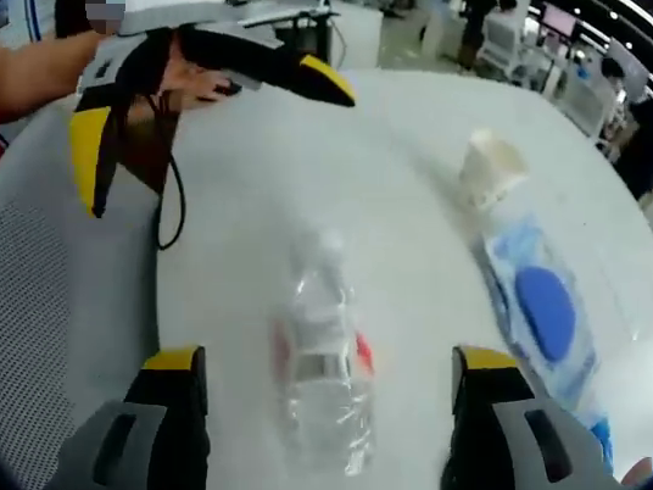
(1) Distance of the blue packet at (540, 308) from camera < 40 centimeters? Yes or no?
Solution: yes
